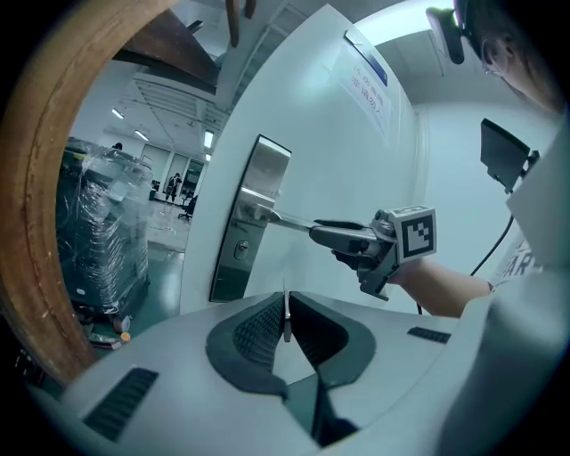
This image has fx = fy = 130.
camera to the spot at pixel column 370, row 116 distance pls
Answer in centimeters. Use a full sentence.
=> From the viewpoint of this photo, the spot at pixel column 370, row 116 is 33.0 centimeters away.
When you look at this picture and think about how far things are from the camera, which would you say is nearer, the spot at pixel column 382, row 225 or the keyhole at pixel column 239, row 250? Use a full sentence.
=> Of the spot at pixel column 382, row 225 and the keyhole at pixel column 239, row 250, the camera is closer to the spot at pixel column 382, row 225.
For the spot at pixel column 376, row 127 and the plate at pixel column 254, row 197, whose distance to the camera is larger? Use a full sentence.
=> Between the spot at pixel column 376, row 127 and the plate at pixel column 254, row 197, the one lying at greater depth is the spot at pixel column 376, row 127.
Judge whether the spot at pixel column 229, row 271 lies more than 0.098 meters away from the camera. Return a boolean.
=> true
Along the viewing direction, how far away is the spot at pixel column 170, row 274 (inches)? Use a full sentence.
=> The depth of the spot at pixel column 170, row 274 is 55.5 inches.
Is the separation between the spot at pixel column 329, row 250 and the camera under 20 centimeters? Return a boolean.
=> false
